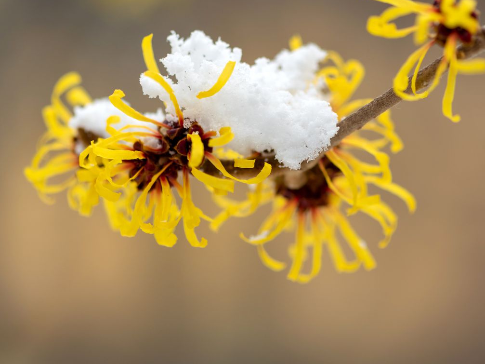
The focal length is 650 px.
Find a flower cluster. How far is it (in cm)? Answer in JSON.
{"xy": [218, 154], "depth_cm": 10.2}
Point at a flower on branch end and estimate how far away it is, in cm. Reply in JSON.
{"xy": [427, 34], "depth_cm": 8.7}
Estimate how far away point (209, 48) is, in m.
0.101
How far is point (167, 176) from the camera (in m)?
0.101
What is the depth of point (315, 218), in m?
0.118
